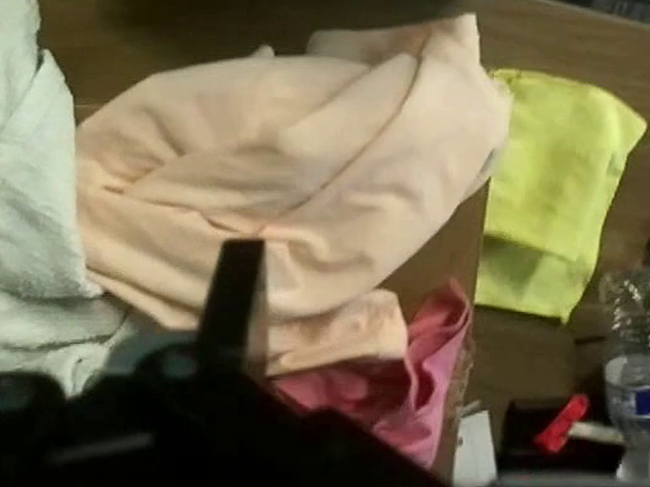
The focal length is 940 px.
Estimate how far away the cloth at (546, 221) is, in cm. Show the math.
Real span ~ 22.6 cm
Endpoints: (529, 311), (573, 82)
Span in pixels = sqrt((573 - 529)**2 + (311 - 82)**2) = 233 px
Depth = focal length * real span / span in pixels = 940 * 22.6 / 233 = 91.2 cm
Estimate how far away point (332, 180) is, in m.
0.517
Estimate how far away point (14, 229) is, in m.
0.485
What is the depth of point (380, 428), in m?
0.575
